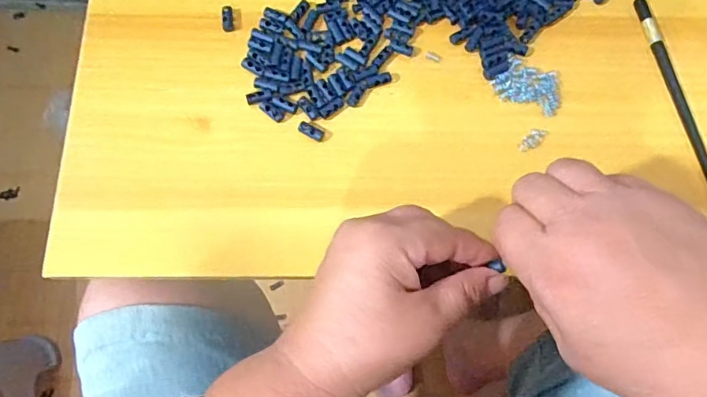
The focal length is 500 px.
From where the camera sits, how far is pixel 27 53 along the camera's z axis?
0.868 metres

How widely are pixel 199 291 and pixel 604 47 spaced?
0.347 m

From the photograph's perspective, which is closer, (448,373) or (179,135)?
(179,135)

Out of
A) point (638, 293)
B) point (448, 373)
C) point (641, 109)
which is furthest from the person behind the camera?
point (448, 373)

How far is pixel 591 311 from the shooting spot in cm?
19.3

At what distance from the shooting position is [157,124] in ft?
1.156

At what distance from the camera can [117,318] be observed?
1.114 ft

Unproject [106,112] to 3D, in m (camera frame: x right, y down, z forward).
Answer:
(-0.174, -0.060, 0.353)

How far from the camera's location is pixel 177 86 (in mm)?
358

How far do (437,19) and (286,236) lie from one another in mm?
197

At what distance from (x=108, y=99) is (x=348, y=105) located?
169 millimetres

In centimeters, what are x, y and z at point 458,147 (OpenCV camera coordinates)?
(7.3, -3.6, 35.4)

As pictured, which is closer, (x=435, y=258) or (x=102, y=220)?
(x=435, y=258)

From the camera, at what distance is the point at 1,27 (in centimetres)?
88.2

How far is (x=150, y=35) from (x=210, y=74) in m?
0.055

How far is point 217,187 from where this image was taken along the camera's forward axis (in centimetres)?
34.4

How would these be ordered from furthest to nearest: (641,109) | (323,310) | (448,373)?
(448,373) > (641,109) > (323,310)

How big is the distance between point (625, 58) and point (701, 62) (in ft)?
0.184

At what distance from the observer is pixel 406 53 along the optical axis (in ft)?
1.215

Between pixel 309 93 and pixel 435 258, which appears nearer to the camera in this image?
pixel 435 258

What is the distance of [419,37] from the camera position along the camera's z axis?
1.226ft

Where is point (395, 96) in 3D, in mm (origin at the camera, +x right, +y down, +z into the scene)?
(30, -73, 362)

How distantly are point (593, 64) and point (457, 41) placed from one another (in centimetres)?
10.2
